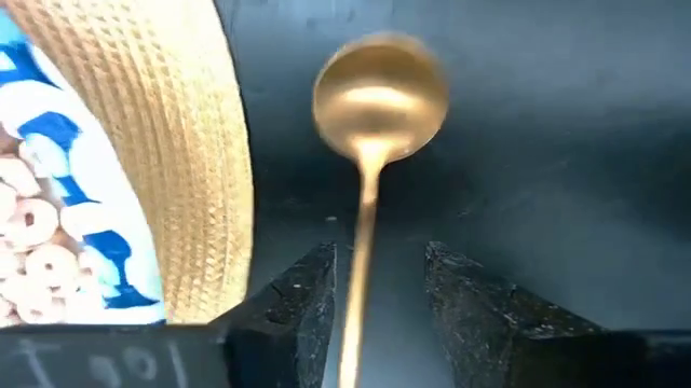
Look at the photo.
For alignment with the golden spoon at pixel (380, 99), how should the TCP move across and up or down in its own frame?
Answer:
Go 0.1 centimetres to the left and 4.5 centimetres up.
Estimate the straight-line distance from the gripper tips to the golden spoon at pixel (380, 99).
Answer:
Estimated at 4.9 centimetres.
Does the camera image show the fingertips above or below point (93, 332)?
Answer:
The fingertips appear above point (93, 332) in the camera image.
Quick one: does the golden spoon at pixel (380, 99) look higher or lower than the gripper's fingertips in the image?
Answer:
The golden spoon at pixel (380, 99) is higher in the image.
